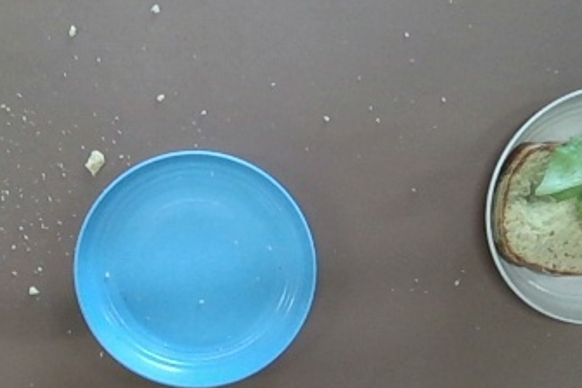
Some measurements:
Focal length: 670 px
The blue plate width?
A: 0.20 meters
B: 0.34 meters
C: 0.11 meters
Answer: A
